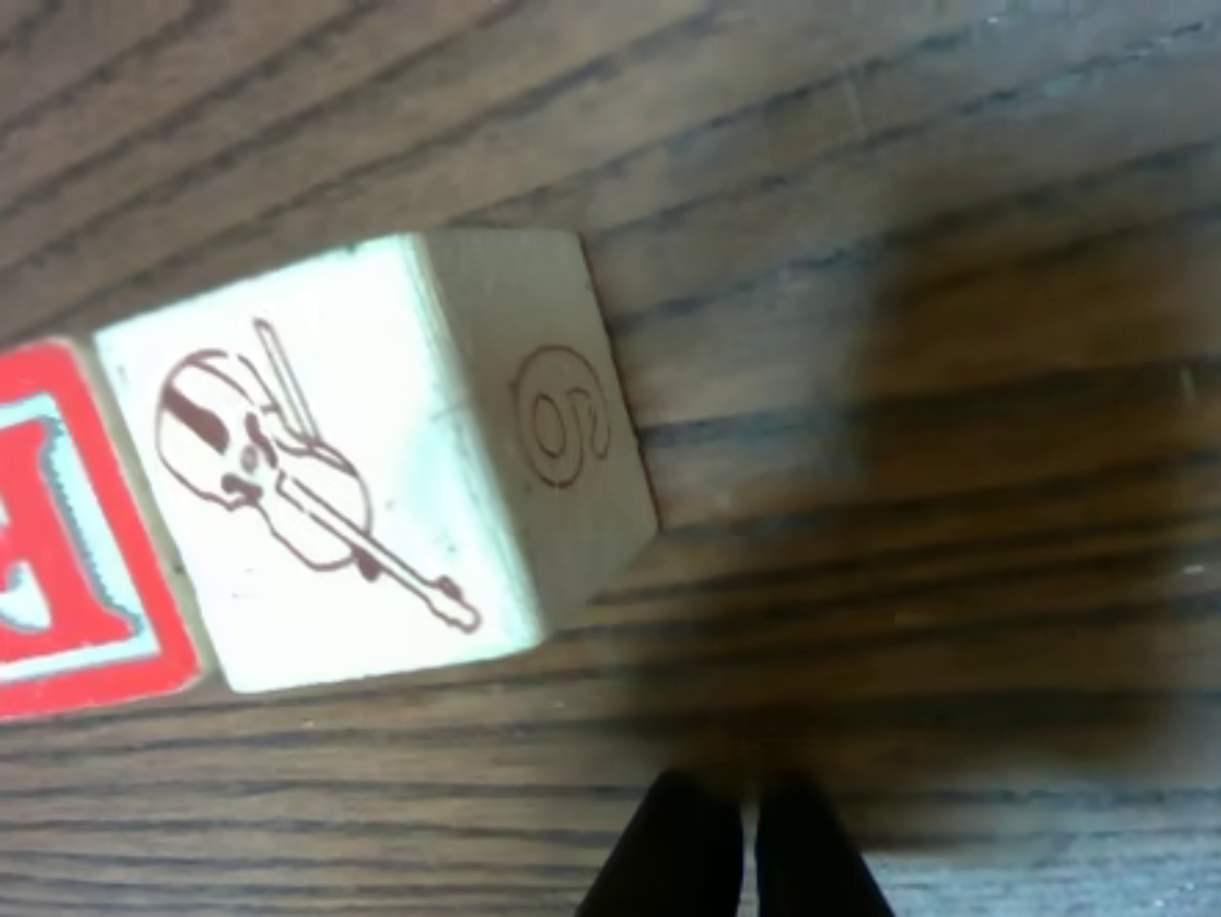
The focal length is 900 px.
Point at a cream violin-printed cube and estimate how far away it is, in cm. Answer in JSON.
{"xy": [371, 410], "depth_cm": 6.2}
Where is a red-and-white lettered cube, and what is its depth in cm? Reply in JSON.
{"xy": [9, 515], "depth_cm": 7.2}
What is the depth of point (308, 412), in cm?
6.3
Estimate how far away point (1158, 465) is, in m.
0.078
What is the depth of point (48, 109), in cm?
9.7
